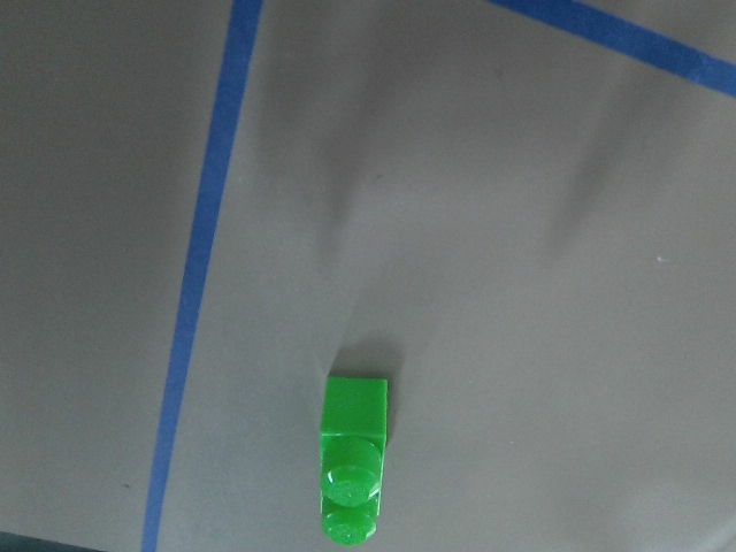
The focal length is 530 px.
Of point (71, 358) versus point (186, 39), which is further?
point (71, 358)

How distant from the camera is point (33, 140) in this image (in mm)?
213

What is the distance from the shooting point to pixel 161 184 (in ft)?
0.73

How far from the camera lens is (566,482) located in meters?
0.32

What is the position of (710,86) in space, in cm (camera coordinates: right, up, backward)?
(12.7, 7.0, -19.7)

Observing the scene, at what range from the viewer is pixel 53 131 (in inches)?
8.30

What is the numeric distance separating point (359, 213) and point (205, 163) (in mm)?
66

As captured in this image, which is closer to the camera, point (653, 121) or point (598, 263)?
point (653, 121)

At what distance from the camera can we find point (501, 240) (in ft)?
0.77

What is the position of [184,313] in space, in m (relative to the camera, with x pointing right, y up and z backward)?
(-0.090, -0.019, -0.258)

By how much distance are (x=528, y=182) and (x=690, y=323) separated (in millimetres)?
115

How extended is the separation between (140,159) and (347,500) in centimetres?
17.3

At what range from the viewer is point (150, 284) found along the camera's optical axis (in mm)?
250

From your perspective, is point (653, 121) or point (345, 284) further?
point (345, 284)

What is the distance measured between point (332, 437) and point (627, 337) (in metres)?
0.15

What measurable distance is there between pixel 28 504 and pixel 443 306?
30.5cm

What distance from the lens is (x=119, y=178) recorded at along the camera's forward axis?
0.22m

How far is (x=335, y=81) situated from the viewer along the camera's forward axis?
19.9 cm

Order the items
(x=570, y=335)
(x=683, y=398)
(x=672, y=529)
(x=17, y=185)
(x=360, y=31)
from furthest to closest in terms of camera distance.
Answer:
(x=672, y=529) → (x=683, y=398) → (x=570, y=335) → (x=17, y=185) → (x=360, y=31)

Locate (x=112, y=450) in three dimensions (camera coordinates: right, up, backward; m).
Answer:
(-0.152, -0.104, -0.314)

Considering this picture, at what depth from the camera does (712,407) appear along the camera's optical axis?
0.29 metres

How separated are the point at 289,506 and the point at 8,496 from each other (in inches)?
7.15

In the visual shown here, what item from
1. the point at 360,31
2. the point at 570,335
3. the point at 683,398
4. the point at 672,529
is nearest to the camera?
the point at 360,31
